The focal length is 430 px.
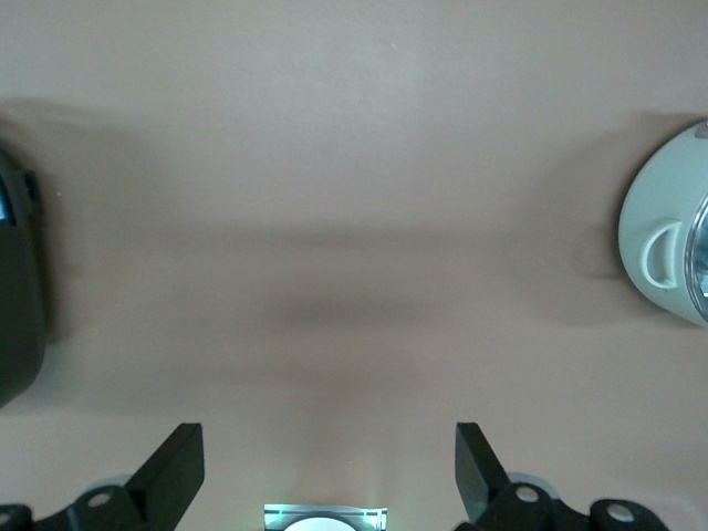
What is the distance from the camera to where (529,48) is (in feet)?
1.592

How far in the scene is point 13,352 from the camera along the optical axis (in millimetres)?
488

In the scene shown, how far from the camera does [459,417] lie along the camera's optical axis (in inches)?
24.44

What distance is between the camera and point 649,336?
58.8cm

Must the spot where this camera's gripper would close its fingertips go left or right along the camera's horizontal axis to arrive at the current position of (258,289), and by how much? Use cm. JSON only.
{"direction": "left", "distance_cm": 12.0}

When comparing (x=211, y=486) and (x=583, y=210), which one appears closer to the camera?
(x=583, y=210)

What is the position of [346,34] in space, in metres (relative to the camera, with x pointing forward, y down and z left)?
(0.480, -0.265, 0.012)

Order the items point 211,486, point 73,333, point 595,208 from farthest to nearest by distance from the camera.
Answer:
point 211,486, point 73,333, point 595,208

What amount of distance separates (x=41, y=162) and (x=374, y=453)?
588 mm

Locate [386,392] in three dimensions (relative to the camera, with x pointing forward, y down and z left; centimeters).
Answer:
(60.8, 17.3, -4.1)

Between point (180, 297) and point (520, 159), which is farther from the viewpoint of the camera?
point (180, 297)

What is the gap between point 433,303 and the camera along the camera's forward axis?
571mm

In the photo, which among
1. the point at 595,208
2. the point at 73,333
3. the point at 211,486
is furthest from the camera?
the point at 211,486

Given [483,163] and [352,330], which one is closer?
[483,163]

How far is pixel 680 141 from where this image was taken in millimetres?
477

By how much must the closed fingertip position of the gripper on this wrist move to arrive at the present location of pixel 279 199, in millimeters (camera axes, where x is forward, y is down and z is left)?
(367, -150, 86)

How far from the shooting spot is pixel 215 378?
600mm

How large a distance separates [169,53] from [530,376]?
618 millimetres

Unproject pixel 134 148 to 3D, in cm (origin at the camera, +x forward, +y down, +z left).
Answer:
(51.3, -14.7, 26.9)

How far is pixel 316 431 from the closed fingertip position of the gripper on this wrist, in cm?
49.6

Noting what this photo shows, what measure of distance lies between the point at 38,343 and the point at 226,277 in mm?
243

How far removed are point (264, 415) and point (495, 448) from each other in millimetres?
344

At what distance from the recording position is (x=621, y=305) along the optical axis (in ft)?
1.885

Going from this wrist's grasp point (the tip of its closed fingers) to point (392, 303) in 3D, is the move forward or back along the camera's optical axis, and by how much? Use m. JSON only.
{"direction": "forward", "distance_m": 0.407}

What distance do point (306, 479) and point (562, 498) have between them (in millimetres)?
399

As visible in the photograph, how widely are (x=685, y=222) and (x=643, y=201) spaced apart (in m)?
0.071

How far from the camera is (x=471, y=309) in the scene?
22.61 inches
